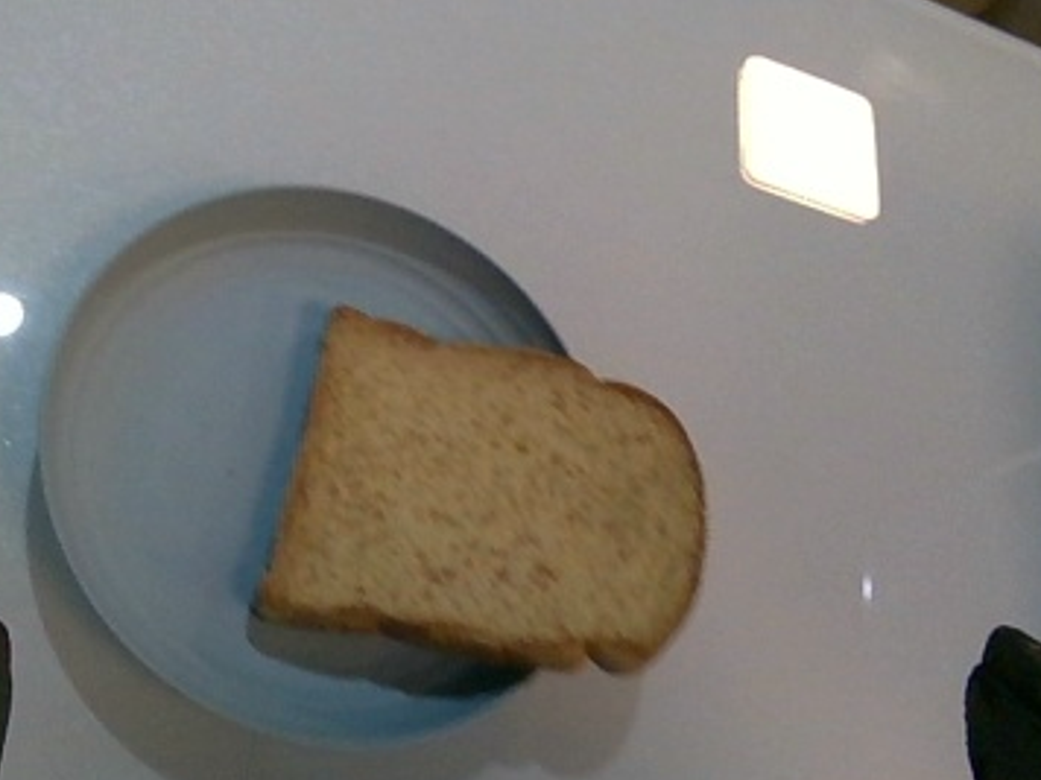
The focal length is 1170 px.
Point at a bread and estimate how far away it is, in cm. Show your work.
Pixel: (489, 503)
Edges: (300, 461), (702, 552)
Size in the image = √((702 − 300)² + (552 − 461)²) = 412 px
Real size ≈ 13.8 cm
Depth = focal length × real size / size in the image = 1170 × 13.8 / 412 = 39.2 cm
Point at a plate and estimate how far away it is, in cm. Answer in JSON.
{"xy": [179, 392], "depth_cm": 39.9}
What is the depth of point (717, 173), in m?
0.545
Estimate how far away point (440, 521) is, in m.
0.382
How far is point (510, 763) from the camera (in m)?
0.385
